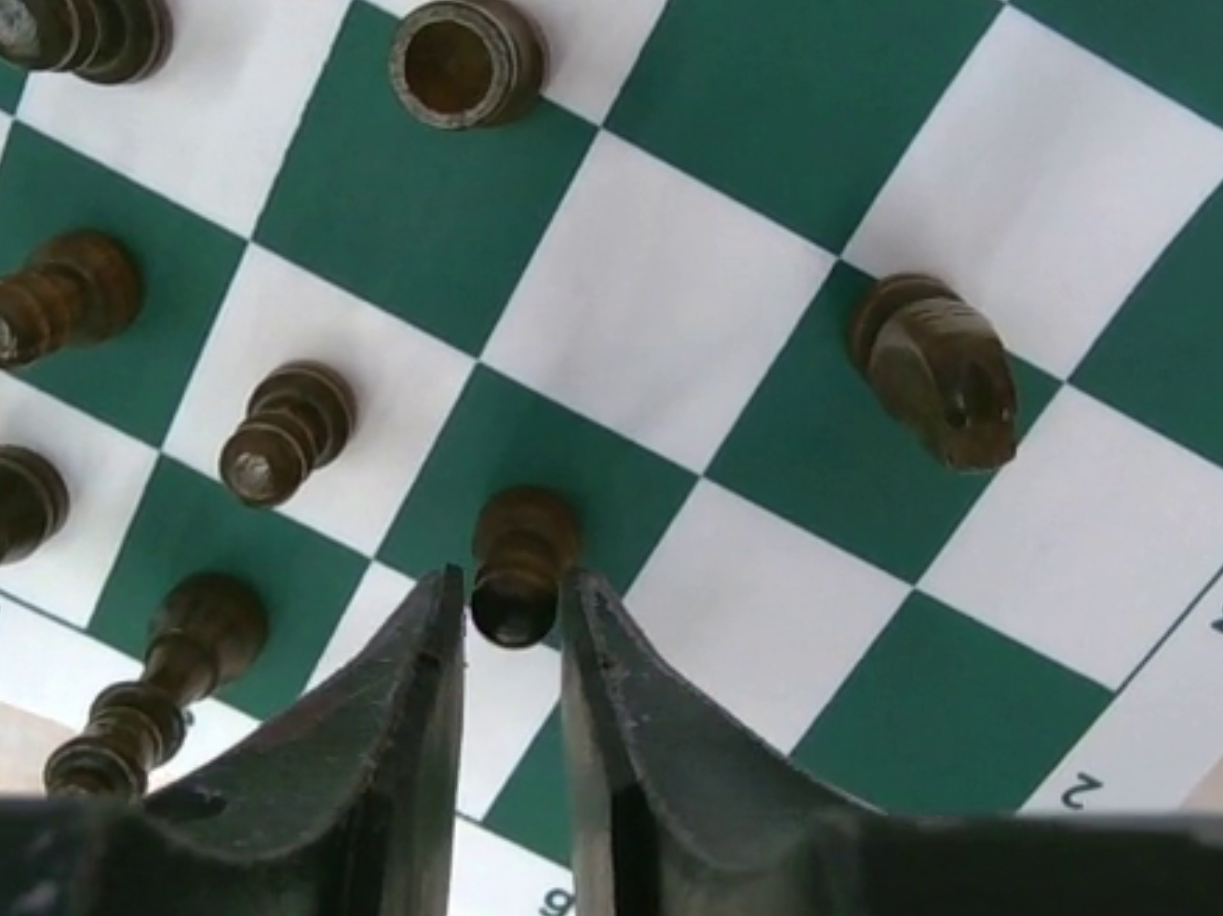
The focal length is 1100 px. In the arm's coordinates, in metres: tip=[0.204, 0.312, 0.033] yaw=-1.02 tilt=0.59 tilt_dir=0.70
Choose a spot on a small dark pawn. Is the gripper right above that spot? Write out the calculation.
Small dark pawn: at (90, 18)
Spot straight below the gripper: (514, 593)
Gap right in the image ≈ -0.050 m
Gap up in the image ≈ 0.073 m
Image right, in the arm's axes = (cos(yaw), sin(yaw)) = (cos(-1.02), sin(-1.02)) = (0.523, -0.852)
Image up, in the arm's axes = (-sin(yaw), cos(yaw)) = (0.852, 0.523)
Move = gap right * image right + gap up * image up = -0.050 * (0.523, -0.852) + 0.073 * (0.852, 0.523) = (0.036, 0.081) m
New position = tip + move = (0.204, 0.312) + (0.036, 0.081) = (0.240, 0.393) m
Length of the move = sqrt(0.036^2 + 0.081^2) = 0.089 m
Lined up (within 0.02 m)? 0.089 >= 0.02, so no
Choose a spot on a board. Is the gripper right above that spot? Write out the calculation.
Board: at (1065, 43)
Spot straight below the gripper: (514, 593)
Gap right in the image ≈ 0.069 m
Gap up in the image ≈ 0.072 m
Image right, in the arm's axes = (cos(yaw), sin(yaw)) = (cos(-1.02), sin(-1.02)) = (0.523, -0.852)
Image up, in the arm's axes = (-sin(yaw), cos(yaw)) = (0.852, 0.523)
Move = gap right * image right + gap up * image up = 0.069 * (0.523, -0.852) + 0.072 * (0.852, 0.523) = (0.097, -0.021) m
New position = tip + move = (0.204, 0.312) + (0.097, -0.021) = (0.301, 0.291) m
Length of the move = sqrt(0.097^2 + (-0.021)^2) = 0.099 m
Lined up (within 0.02 m)? 0.099 >= 0.02, so no
